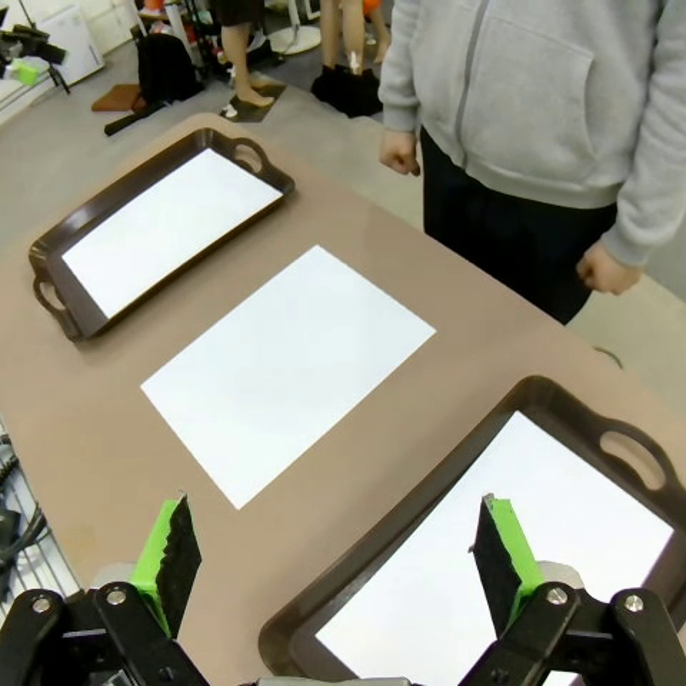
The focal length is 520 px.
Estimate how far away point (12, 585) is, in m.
0.58
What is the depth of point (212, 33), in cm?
252.6
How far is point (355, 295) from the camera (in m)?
0.62
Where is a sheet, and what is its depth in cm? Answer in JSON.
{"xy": [256, 389], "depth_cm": 57.6}
